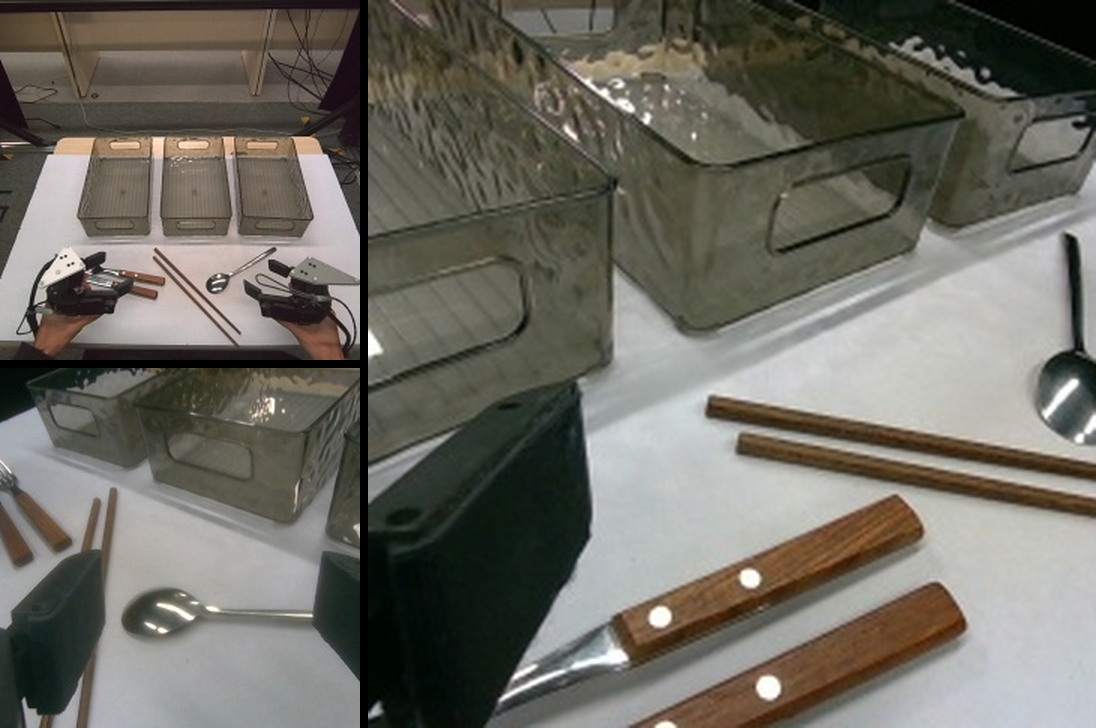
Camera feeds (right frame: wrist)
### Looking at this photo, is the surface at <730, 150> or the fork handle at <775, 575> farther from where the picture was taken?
surface at <730, 150>

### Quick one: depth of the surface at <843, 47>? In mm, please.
344

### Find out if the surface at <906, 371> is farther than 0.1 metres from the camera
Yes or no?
yes

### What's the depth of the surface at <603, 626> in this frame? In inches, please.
6.8

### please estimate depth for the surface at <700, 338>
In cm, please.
27.4

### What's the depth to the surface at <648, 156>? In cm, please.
24.3

